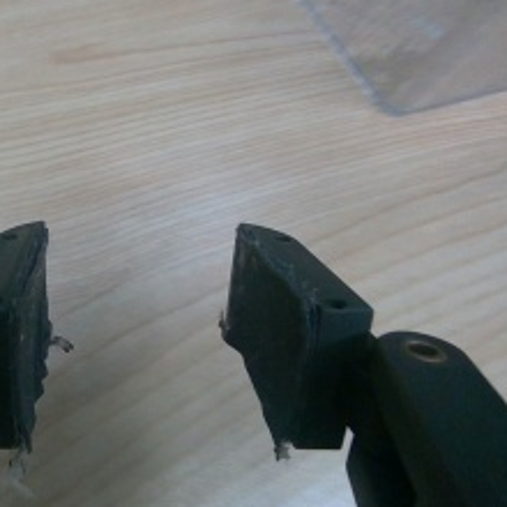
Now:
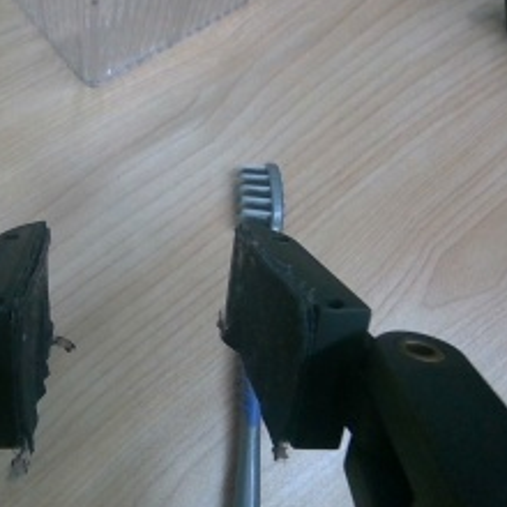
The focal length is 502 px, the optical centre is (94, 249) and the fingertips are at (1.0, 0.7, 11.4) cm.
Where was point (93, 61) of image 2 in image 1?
[395, 91]
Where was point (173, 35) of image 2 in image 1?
[485, 87]
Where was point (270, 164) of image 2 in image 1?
out of view
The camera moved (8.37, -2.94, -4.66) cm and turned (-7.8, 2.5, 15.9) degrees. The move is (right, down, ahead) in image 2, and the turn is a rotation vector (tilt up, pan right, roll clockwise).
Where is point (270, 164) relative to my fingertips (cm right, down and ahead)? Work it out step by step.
Same point in image 1: out of view, so can't triangulate
Depth ≈ 20.8 cm
Right of the camera = (x - centre x) * depth / focal length = (270 - 94) * 20.8 / 502 = 7.3 cm
Down from the camera = (y - centre y) * depth / focal length = (164 - 249) * 20.8 / 502 = -3.5 cm
Offset = (right, down, depth) - fingertips = (7.3, -3.5, 20.8) - (1.0, 0.7, 11.4) = (6.3, -4.2, 9.4) cm
Between the fingers? no
